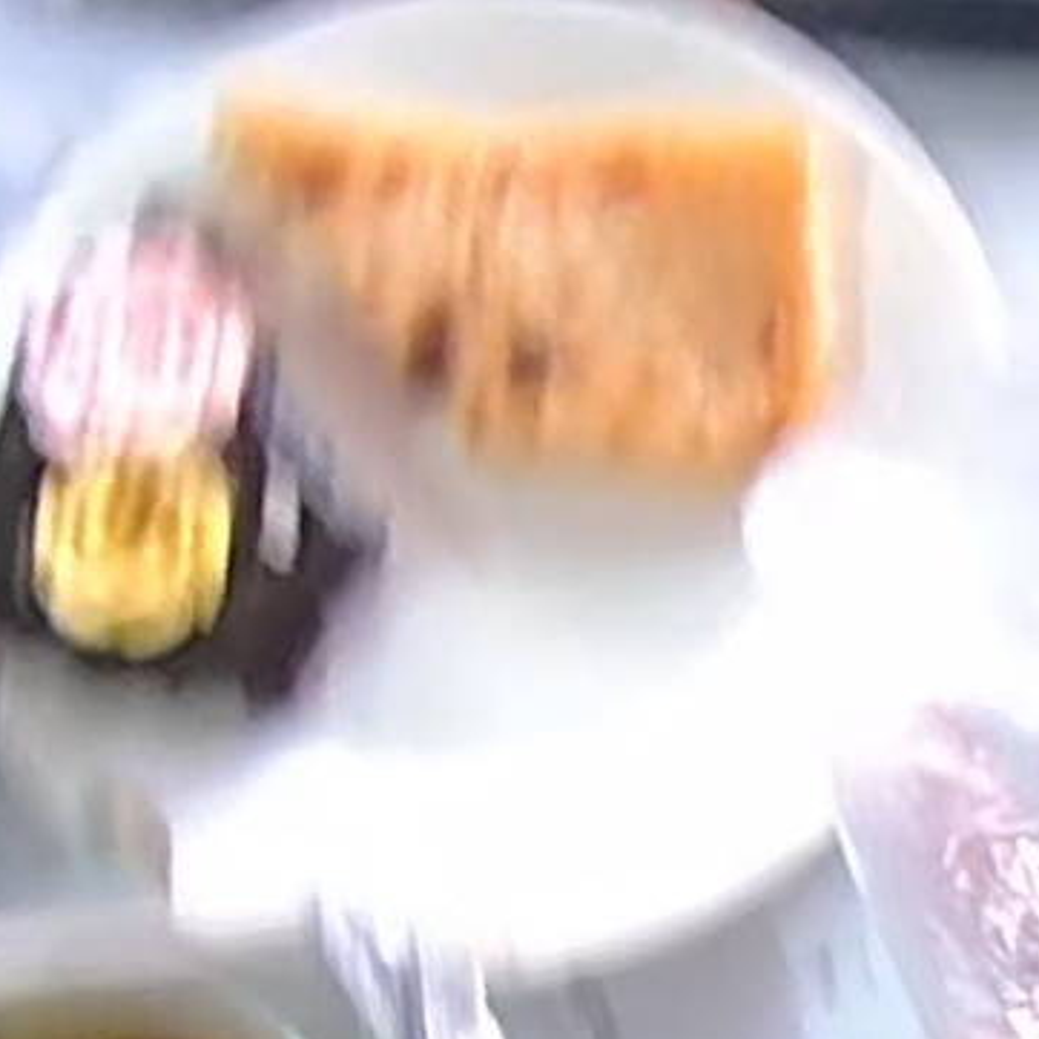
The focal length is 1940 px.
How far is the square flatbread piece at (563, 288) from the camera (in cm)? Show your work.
Opposite edges: (225, 236), (835, 264)
Actual size ≈ 14.5 cm
Size in the image = √((835 - 225)² + (264 - 236)²) = 611 px
Distance = focal length · actual size / size in the image = 1940 · 14.5 / 611 = 46.0 cm
